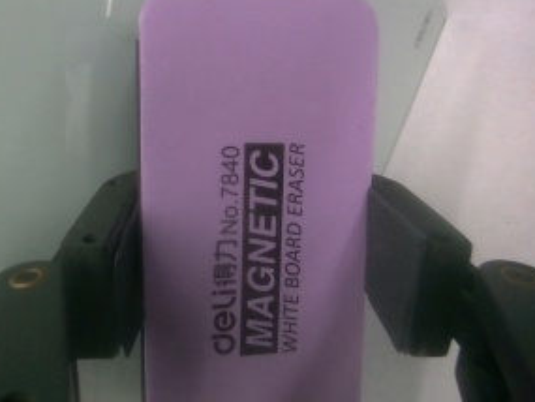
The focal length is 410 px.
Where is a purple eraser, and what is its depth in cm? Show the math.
Pixel: (259, 51)
Edges: (141, 191), (365, 191)
Size in the image = 365 - 141 = 224 px
Real size: about 4.4 cm
Distance from the camera = focal length * real size / size in the image = 410 * 4.4 / 224 = 8.1 cm
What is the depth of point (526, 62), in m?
0.18
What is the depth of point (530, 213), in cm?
15.4
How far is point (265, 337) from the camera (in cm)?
7.8
